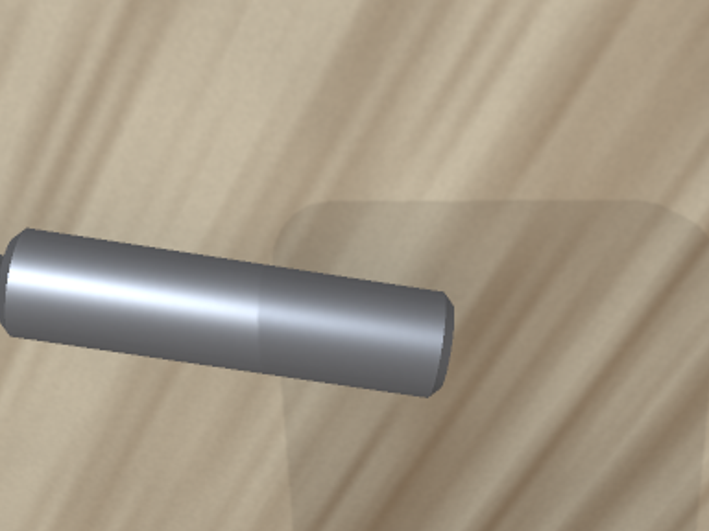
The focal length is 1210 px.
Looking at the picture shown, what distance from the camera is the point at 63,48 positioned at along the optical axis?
12.3 cm

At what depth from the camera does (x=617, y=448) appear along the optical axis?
0.468 ft

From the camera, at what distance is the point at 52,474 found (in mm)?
146

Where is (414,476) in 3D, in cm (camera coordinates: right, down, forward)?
(0.7, 2.6, 14.5)

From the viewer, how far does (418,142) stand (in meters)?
0.126

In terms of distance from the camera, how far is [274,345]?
0.407 feet

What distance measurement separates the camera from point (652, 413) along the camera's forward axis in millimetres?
140

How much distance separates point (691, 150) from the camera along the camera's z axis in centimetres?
12.6

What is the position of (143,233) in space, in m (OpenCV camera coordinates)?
(-0.023, -0.003, 0.131)

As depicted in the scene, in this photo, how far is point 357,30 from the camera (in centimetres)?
12.1

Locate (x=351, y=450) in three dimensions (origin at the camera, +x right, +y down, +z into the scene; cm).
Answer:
(0.0, 2.2, 14.4)

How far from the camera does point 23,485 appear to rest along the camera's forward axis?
0.483 ft
